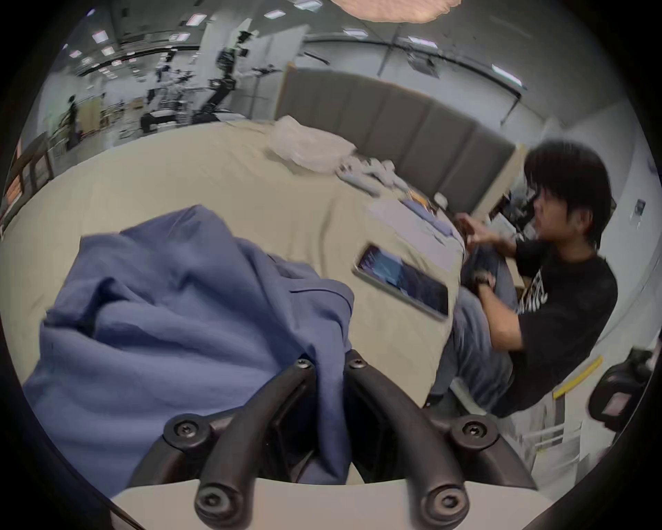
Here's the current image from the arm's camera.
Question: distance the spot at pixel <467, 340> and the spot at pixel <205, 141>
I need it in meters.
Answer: ~0.858 m

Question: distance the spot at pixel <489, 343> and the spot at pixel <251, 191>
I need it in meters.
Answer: ~0.553 m

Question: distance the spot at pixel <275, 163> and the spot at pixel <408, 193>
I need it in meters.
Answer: ~0.405 m

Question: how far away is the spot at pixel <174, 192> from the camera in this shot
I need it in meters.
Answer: ~0.244 m

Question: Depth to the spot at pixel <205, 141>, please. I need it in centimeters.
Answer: ~43.6 cm

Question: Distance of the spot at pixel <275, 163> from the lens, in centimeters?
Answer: ~42.8 cm

